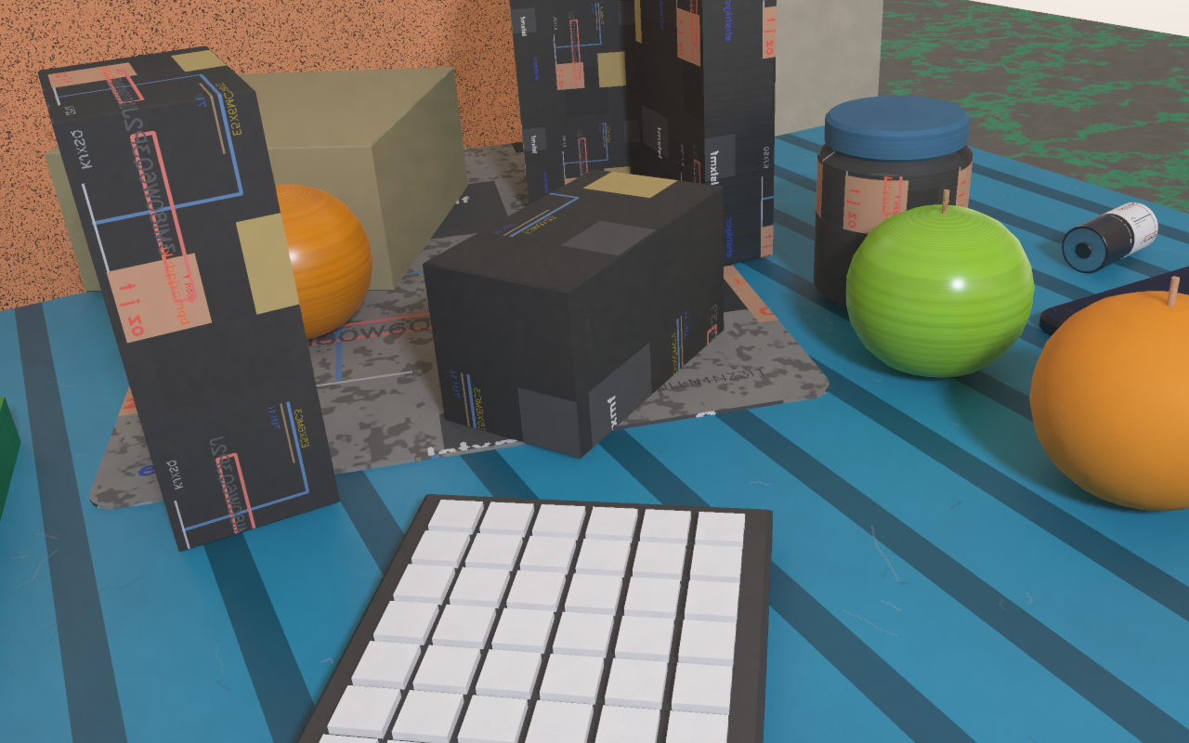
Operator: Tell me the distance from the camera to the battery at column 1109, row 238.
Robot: From the look of it, the battery at column 1109, row 238 is 572 millimeters from the camera.
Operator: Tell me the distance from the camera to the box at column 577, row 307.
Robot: From the look of it, the box at column 577, row 307 is 424 millimeters from the camera.
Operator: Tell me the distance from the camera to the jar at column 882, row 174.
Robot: From the look of it, the jar at column 882, row 174 is 516 millimeters from the camera.
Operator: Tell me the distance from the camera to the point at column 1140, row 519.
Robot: From the look of it, the point at column 1140, row 519 is 396 millimeters from the camera.
